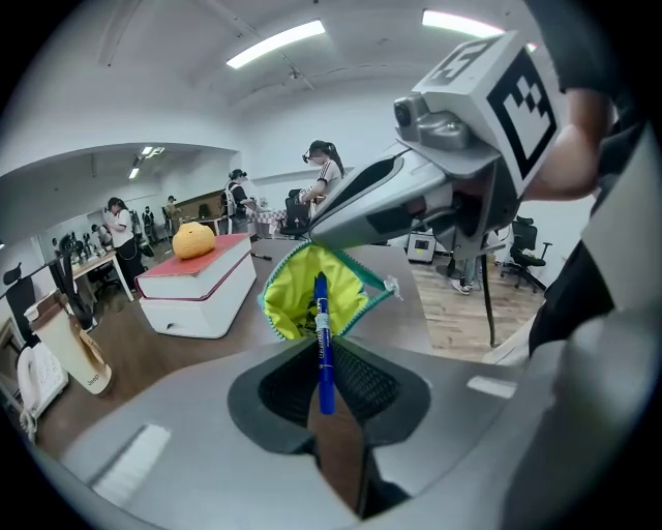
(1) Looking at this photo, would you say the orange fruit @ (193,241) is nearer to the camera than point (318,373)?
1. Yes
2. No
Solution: 2
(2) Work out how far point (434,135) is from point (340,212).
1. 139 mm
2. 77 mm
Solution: 2
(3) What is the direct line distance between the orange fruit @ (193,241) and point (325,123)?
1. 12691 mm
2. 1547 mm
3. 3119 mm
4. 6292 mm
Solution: 3
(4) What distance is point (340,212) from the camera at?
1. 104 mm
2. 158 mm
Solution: 1
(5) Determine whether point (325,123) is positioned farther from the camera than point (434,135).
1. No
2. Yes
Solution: 2
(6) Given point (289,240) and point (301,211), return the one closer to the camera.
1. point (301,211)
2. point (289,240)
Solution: 2
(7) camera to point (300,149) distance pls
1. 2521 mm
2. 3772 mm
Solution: 1
